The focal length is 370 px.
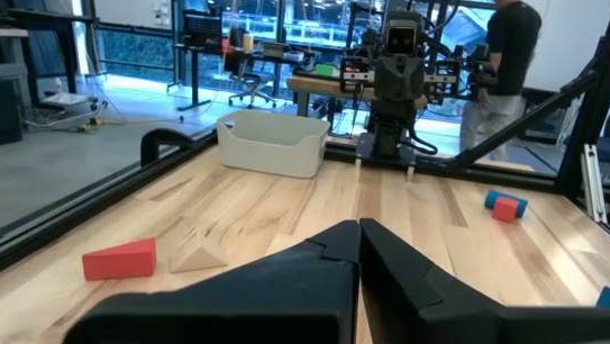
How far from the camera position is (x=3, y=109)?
113.21 inches

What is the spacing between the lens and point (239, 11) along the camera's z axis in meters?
4.013

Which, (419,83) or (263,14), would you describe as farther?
(263,14)

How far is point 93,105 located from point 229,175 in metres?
3.765

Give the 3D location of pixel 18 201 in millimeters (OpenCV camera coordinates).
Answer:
(-1622, 169, 2127)

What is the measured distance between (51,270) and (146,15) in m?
4.616

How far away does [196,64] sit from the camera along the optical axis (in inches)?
162.86

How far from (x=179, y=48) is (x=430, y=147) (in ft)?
12.907

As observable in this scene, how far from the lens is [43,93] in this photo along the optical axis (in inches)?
147.22

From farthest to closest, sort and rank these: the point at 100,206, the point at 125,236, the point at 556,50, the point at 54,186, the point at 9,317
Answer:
the point at 556,50, the point at 54,186, the point at 100,206, the point at 125,236, the point at 9,317

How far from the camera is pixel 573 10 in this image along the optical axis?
3354mm

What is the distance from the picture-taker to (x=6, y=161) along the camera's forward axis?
2.627 meters

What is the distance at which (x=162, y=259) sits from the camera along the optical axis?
397 millimetres

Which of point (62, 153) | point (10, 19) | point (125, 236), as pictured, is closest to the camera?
point (125, 236)

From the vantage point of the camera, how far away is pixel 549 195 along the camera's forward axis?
0.688 m

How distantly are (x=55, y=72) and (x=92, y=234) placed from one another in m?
4.259

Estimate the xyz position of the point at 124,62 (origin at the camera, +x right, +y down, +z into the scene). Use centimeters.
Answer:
(-218.2, -132.5, 449.2)

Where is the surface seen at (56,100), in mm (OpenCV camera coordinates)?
(-2359, -679, 3558)

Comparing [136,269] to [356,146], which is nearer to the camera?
[136,269]

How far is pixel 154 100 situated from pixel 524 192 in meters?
4.349

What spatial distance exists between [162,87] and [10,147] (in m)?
1.900

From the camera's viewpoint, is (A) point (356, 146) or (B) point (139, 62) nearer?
(A) point (356, 146)

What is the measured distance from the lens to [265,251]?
430mm
